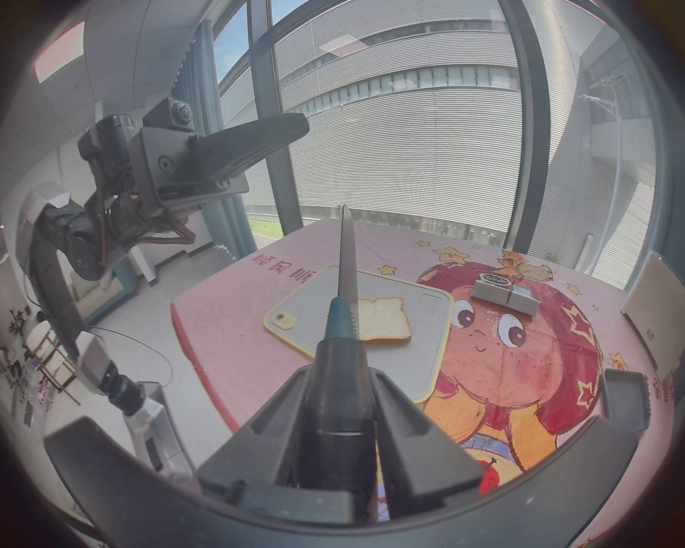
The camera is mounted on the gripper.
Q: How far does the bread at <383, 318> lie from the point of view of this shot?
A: 24.1 cm
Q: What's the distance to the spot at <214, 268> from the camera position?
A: 213.6 cm
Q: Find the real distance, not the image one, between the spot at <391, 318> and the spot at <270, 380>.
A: 17.0 cm
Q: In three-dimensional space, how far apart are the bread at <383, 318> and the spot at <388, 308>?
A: 2.0 cm
